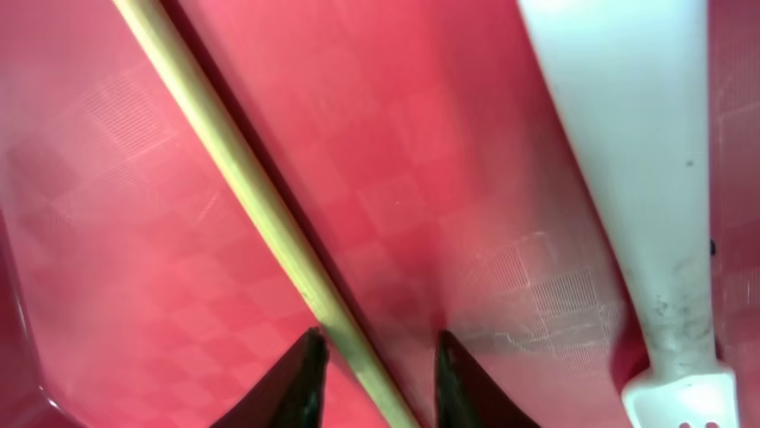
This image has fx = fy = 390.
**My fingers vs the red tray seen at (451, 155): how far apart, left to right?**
right by 1.4 cm

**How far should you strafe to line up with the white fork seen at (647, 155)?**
right by 4.5 cm

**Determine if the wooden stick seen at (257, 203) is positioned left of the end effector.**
yep

